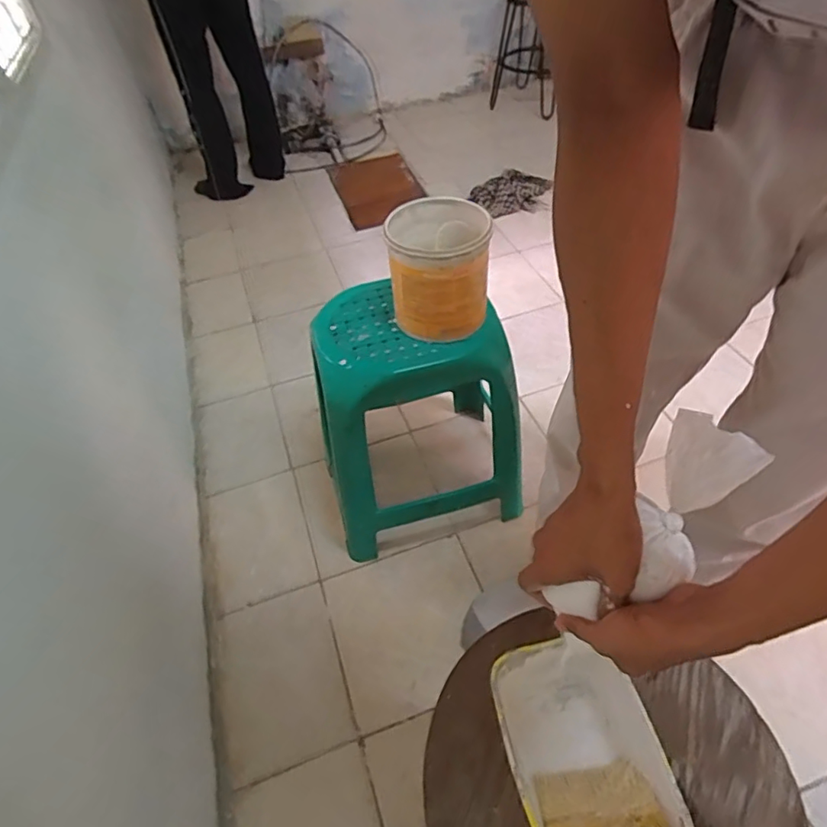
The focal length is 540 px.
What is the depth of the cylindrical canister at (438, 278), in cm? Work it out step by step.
Edges: (439, 196), (439, 342)
Actual span: about 22.6 cm
Span in pixels = 342 - 196 = 146 px
Distance = focal length * actual span / span in pixels = 540 * 22.6 / 146 = 83.6 cm
